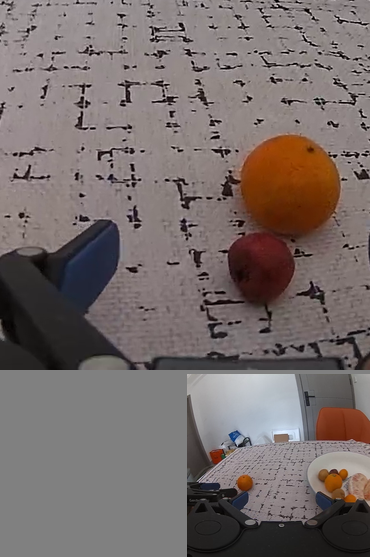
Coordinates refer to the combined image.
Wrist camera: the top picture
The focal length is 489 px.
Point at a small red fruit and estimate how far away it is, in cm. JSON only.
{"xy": [260, 267], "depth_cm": 15.9}
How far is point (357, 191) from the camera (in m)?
0.222
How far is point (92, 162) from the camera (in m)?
0.205
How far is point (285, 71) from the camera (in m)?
0.301
